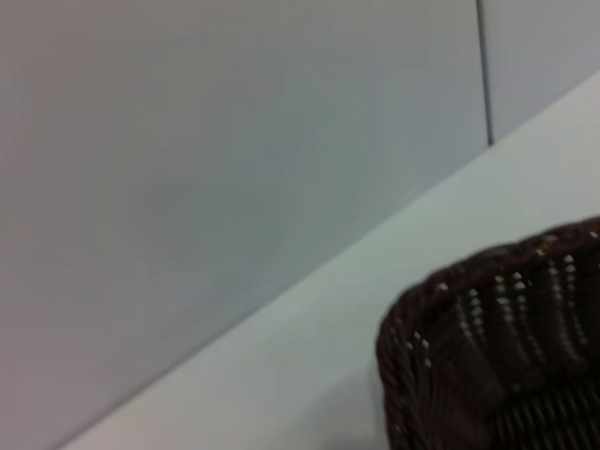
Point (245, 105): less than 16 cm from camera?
Nope.
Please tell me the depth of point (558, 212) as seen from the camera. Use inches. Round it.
16
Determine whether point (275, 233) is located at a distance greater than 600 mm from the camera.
Nope.
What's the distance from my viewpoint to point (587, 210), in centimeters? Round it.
41
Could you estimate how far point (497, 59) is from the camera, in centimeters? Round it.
42
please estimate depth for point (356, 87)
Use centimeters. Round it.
36
